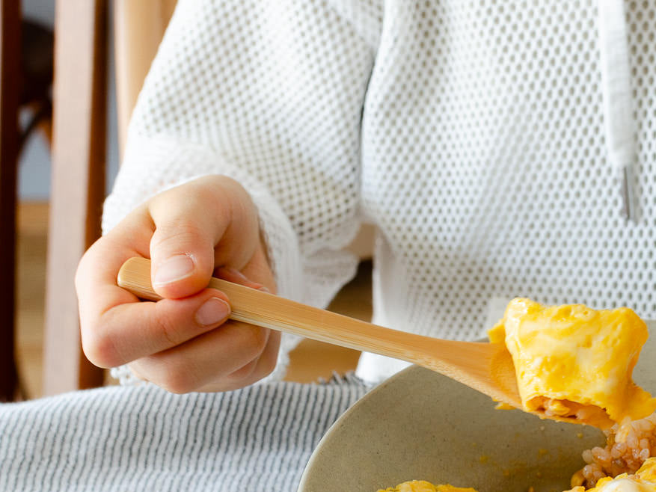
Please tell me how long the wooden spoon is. 17.5 centimeters
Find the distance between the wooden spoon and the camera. 39.7 centimeters
